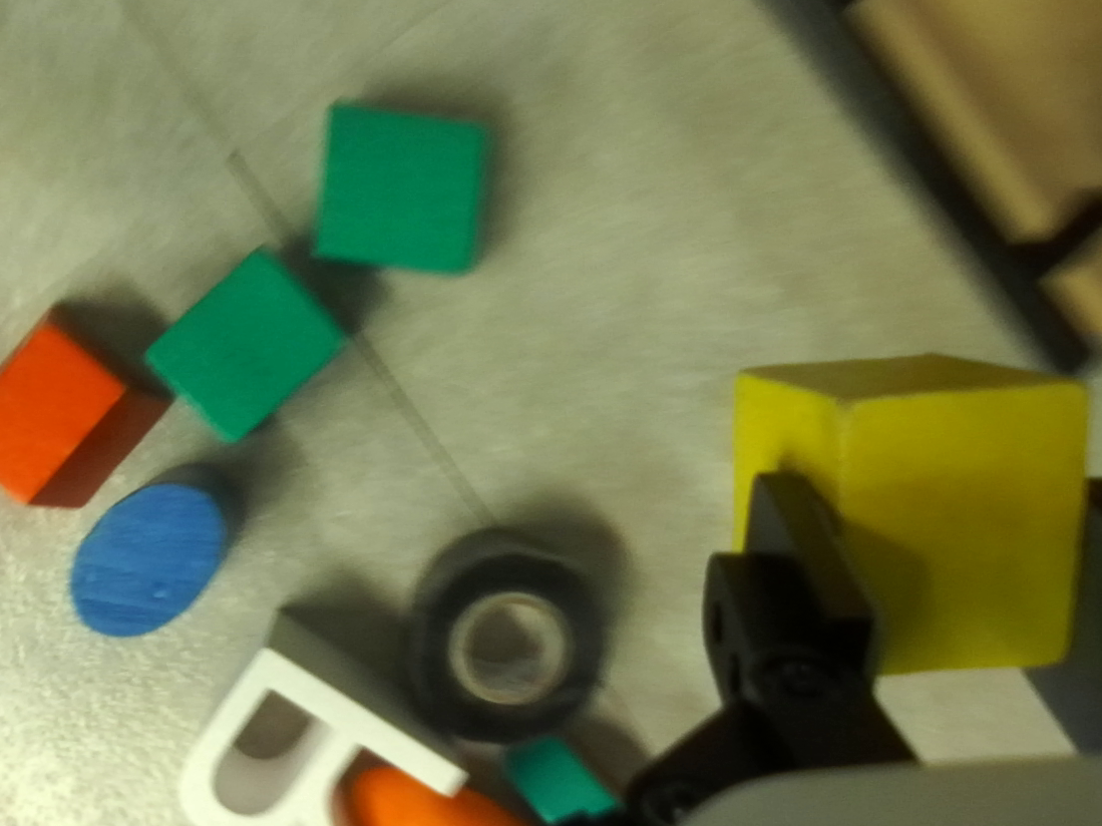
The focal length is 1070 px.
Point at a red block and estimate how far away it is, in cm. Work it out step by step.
Location: (54, 422)
Edge pixels: (2, 487), (103, 363)
Size in pixels = sqrt((103 - 2)**2 + (487 - 363)**2) = 160 px
Actual size ~ 4.1 cm
Depth = focal length * actual size / size in pixels = 1070 * 4.1 / 160 = 27.4 cm
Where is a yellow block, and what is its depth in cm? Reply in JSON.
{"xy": [937, 441], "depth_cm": 14.0}
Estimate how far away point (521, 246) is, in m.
0.304
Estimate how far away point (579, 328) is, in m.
0.310
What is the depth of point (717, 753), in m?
0.113
